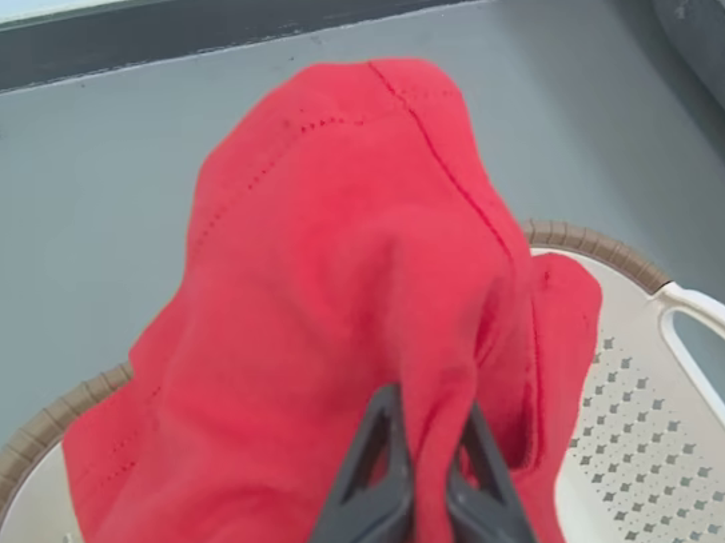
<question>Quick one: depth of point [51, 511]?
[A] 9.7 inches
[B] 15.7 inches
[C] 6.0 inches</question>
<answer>[A] 9.7 inches</answer>
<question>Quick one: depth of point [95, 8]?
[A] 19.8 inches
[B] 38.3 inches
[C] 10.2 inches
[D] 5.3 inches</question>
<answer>[A] 19.8 inches</answer>
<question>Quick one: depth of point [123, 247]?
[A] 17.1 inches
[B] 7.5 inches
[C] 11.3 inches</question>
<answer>[A] 17.1 inches</answer>
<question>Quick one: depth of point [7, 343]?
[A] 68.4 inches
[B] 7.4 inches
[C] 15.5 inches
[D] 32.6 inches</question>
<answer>[C] 15.5 inches</answer>
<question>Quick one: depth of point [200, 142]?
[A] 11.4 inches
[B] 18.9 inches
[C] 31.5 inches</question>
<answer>[B] 18.9 inches</answer>
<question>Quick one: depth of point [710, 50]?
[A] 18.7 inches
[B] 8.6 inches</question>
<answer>[A] 18.7 inches</answer>
